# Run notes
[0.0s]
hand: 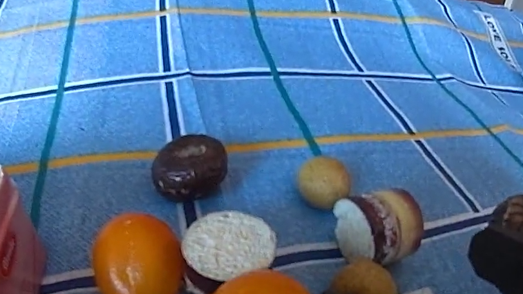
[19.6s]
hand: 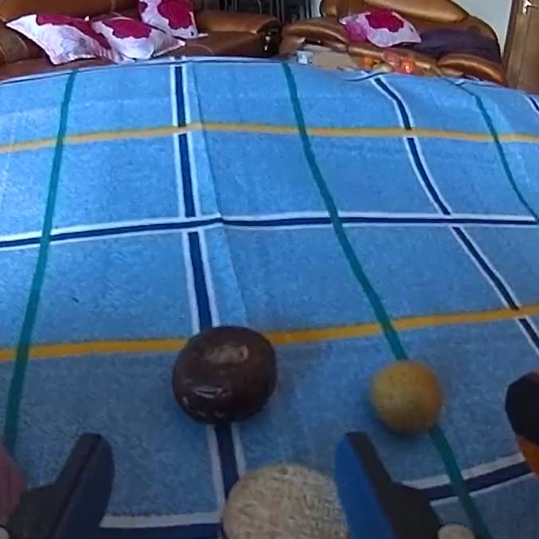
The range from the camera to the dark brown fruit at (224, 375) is 16 centimetres.
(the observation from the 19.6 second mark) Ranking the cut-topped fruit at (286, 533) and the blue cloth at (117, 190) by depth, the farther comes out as the blue cloth.
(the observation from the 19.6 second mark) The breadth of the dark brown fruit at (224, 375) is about 4 centimetres.
